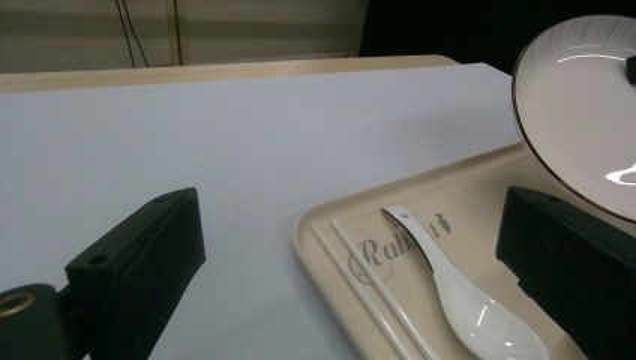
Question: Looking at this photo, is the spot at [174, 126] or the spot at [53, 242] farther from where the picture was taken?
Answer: the spot at [174, 126]

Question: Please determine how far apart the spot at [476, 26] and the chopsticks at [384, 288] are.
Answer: about 122.0 centimetres

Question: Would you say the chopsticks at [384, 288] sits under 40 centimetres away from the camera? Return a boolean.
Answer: true

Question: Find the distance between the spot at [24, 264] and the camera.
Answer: about 17.6 centimetres

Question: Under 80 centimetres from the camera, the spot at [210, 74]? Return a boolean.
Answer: true

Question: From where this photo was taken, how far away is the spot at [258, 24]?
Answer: about 146.9 centimetres

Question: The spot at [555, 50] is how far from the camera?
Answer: about 28.4 centimetres

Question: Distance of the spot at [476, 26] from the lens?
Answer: about 112.8 centimetres

